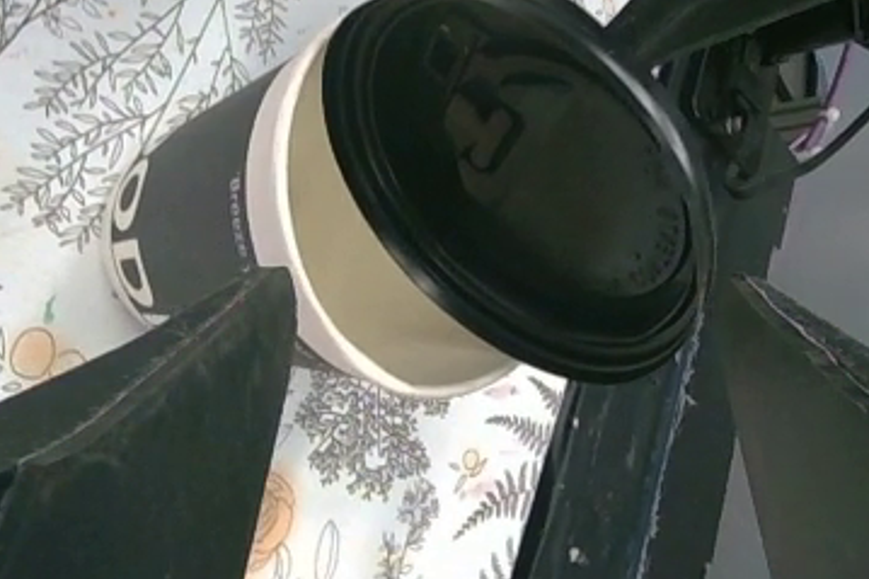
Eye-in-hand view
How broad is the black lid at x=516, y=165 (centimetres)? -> Close to 5.3 centimetres.
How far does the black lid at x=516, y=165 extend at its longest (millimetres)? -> 85 millimetres or so.
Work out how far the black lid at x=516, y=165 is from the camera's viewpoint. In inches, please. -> Depth: 6.8 inches.
